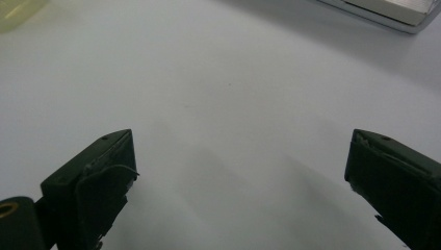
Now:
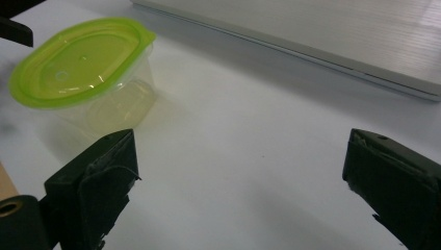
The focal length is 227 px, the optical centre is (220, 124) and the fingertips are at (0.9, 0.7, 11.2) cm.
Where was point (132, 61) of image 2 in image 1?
out of view
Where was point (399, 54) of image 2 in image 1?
out of view
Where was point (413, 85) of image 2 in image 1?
[391, 15]
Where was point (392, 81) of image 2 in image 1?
[371, 10]
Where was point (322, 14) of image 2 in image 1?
out of view
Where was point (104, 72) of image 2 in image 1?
out of view
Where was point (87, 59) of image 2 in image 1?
out of view
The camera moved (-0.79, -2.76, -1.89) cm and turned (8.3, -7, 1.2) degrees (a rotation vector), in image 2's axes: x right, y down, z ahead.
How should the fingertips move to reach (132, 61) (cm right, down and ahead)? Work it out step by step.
Match in image 1: out of view, so can't triangulate
Depth by eye ≈ 16.6 cm
Right of the camera = (x - centre x) * depth / focal length = (132 - 220) * 16.6 / 227 = -6.4 cm
Down from the camera = (y - centre y) * depth / focal length = (61 - 124) * 16.6 / 227 = -4.6 cm
From the fingertips = (right, down, depth) - fingertips = (-6.4, -4.6, 16.6) - (0.9, 0.7, 11.2) = (-7.3, -5.3, 5.4) cm
Would closing now pinch that exact spot? no
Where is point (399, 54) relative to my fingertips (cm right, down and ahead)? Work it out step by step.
Match in image 1: out of view, so can't triangulate
Depth by eye ≈ 18.2 cm
Right of the camera ≈ 14.6 cm
Down from the camera ≈ -5.7 cm
From the fingertips = (right, down, depth) - fingertips = (14.6, -5.7, 18.2) - (0.9, 0.7, 11.2) = (13.7, -6.4, 7.0) cm
Would closing now pinch that exact spot? no
